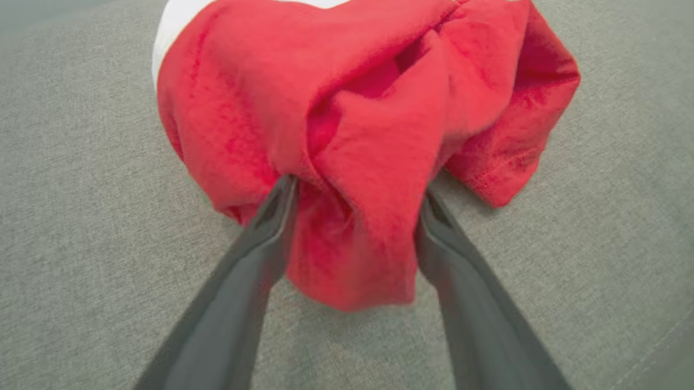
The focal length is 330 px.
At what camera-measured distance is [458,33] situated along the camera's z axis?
13.9 centimetres

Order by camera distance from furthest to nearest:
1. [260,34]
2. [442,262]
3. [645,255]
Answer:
[645,255]
[260,34]
[442,262]

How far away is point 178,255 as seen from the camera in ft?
0.526

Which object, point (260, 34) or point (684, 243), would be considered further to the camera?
point (684, 243)

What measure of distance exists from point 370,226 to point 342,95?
0.041 meters

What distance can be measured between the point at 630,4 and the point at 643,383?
1.118ft

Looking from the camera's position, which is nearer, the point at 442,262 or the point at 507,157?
the point at 442,262

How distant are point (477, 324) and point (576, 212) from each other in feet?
0.515

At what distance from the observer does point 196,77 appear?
0.120 metres

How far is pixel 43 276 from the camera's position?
15.3cm

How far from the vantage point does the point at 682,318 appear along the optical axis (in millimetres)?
171

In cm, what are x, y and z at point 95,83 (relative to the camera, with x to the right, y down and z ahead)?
(-18.1, -8.0, 22.2)

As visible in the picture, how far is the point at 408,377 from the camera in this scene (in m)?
0.147

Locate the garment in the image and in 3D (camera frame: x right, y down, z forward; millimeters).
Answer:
(348, 71), at (1, -40, 101)

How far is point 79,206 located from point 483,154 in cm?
21.4

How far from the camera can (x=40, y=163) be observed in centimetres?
18.5

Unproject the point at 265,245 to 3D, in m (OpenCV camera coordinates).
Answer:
(-0.020, 0.012, 0.080)

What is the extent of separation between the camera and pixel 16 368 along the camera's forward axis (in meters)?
0.135
